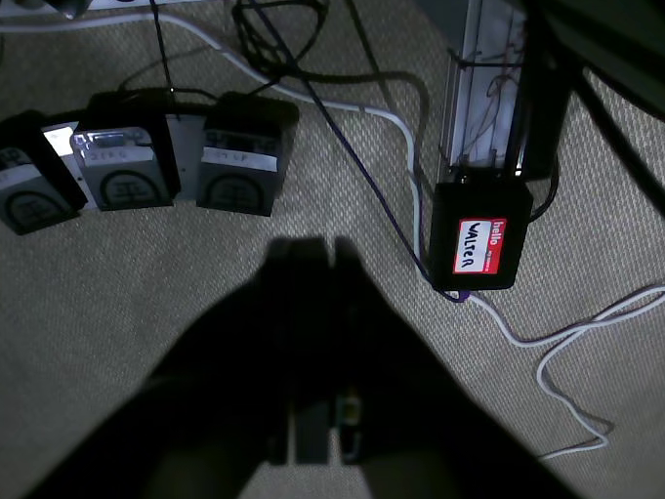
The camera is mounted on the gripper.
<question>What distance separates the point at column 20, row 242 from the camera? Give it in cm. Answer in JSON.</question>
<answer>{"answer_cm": 69.0}</answer>
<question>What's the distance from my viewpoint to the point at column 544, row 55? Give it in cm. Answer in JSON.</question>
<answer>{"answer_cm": 50.8}</answer>
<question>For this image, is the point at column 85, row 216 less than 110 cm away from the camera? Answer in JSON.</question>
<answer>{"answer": true}</answer>
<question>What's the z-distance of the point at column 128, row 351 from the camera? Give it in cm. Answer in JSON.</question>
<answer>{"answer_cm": 80.8}</answer>
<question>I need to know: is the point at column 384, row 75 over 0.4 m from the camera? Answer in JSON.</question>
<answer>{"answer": true}</answer>
